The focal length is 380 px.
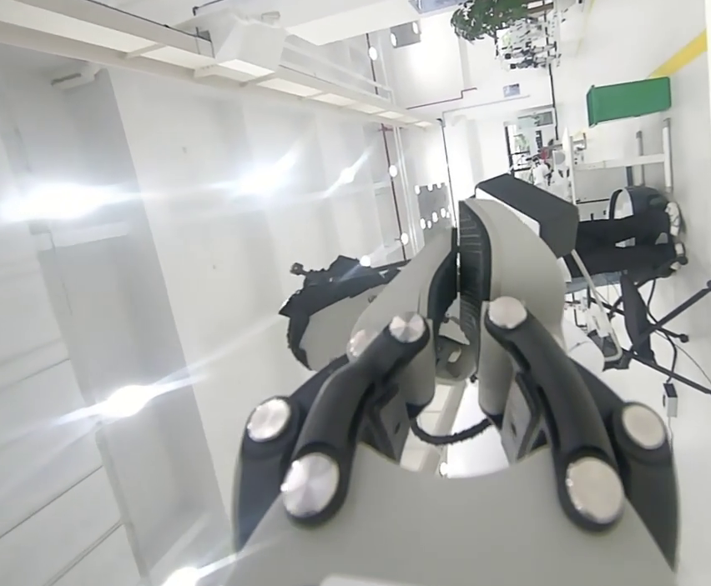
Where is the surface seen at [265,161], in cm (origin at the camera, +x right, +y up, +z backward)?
(-111.1, 172.1, -499.7)

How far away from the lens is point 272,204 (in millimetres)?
4994

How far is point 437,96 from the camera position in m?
6.32

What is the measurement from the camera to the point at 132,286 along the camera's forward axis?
13.881ft

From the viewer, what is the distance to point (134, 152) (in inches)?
156.83

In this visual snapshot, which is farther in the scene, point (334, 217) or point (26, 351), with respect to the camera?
point (334, 217)

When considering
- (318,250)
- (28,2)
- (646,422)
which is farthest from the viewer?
(318,250)

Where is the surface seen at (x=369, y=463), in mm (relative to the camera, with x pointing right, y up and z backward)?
(4, -28, -71)

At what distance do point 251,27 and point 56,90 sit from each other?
185.1 centimetres

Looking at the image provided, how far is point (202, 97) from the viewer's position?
449.7cm

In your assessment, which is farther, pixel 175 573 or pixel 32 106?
pixel 175 573

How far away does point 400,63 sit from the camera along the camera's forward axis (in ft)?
21.01

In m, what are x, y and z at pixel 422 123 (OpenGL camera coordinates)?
(1.225, 3.192, -6.540)

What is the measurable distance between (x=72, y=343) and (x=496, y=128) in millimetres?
6058

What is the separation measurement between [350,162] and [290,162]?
1250mm

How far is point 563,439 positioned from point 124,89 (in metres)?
4.88

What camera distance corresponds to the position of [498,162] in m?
6.07

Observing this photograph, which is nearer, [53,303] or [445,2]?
[53,303]

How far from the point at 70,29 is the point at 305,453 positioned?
4.89m

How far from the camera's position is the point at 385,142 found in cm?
684.3

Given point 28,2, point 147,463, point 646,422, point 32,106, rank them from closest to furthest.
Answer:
point 646,422
point 28,2
point 32,106
point 147,463

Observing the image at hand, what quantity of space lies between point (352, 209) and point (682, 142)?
4824mm

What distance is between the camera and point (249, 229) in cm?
474.3
